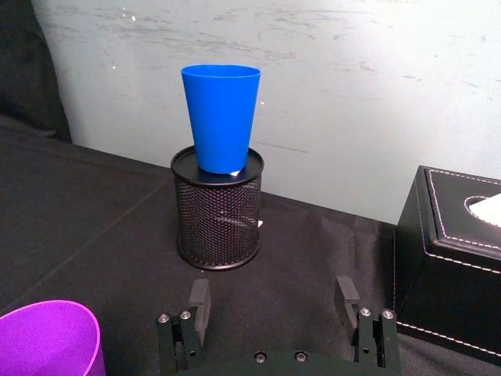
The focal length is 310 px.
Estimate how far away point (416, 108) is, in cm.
52.7
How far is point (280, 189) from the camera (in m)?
0.725
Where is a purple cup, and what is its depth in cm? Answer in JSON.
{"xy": [47, 341], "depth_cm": 16.9}
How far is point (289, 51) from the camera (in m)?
0.572
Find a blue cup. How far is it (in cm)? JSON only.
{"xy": [221, 117], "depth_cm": 23.3}
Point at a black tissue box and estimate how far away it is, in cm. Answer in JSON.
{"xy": [455, 258], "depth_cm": 20.0}
